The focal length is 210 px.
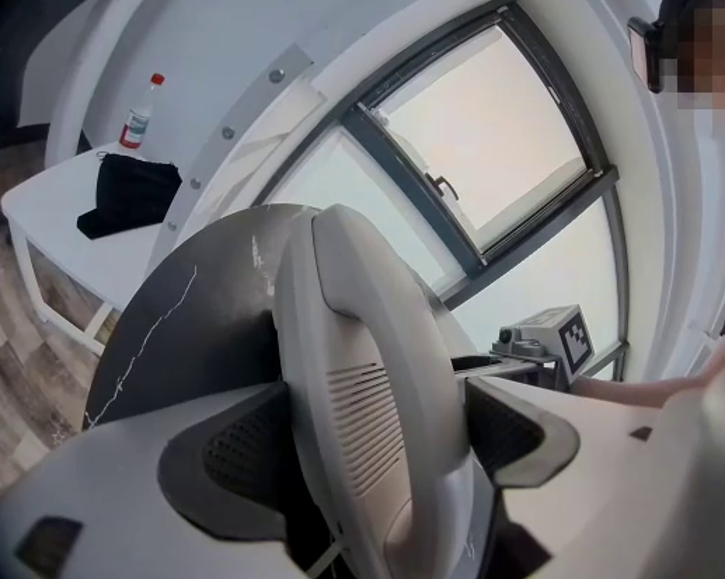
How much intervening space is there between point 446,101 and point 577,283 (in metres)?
1.279

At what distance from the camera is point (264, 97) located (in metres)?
0.135

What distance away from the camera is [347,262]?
10.3cm

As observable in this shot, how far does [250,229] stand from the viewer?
0.178m

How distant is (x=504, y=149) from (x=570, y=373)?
951 mm

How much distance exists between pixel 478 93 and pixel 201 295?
3.533 ft

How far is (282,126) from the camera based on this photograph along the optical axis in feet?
1.011

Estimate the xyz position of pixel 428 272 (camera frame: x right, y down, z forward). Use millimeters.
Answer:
(321, -82, 998)

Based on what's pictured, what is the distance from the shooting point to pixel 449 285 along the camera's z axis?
0.987m

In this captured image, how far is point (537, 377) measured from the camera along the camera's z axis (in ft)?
0.504

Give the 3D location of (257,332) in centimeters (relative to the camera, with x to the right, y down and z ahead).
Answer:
(-6.7, 2.8, 12.9)

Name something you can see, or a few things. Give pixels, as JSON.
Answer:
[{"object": "bottle", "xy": [142, 110]}, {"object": "white side table", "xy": [77, 201]}, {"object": "handset", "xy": [366, 410]}]

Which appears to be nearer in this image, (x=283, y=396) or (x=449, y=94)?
(x=283, y=396)

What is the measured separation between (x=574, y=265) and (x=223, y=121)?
154.5cm

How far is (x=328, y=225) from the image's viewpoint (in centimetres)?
11.0

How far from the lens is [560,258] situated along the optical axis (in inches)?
34.54

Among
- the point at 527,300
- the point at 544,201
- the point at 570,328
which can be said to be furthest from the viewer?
the point at 527,300

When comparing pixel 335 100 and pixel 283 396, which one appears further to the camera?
pixel 335 100
